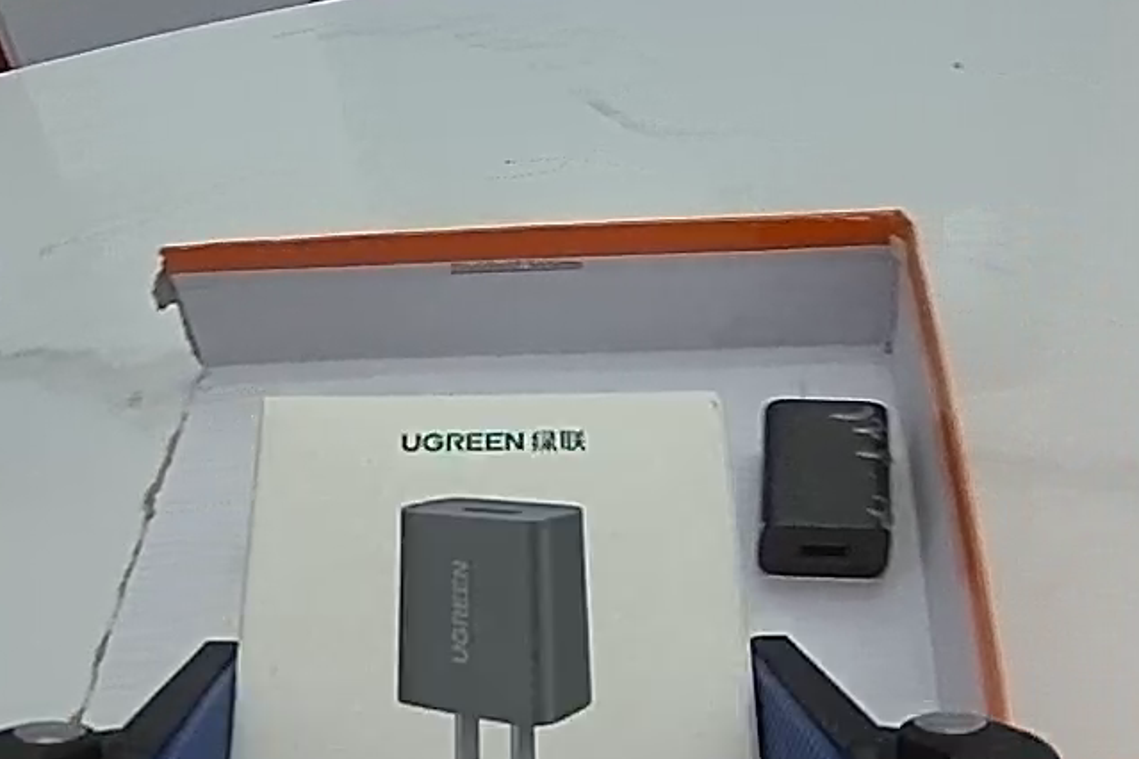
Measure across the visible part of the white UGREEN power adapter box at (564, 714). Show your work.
Actual size ≈ 5.0 cm
Edges: (236, 714), (753, 714)
Size in pixels = 753 - 236 = 517 px
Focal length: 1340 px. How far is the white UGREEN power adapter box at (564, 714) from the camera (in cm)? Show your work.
Depth = focal length * actual size / size in pixels = 1340 * 5.0 / 517 = 13.0 cm
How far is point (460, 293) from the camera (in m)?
0.403
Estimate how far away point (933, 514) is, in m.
0.318
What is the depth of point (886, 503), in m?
0.328
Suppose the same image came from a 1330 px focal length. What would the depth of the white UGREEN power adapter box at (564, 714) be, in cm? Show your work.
Depth = focal length * actual size / size in pixels = 1330 * 5.0 / 517 = 12.9 cm
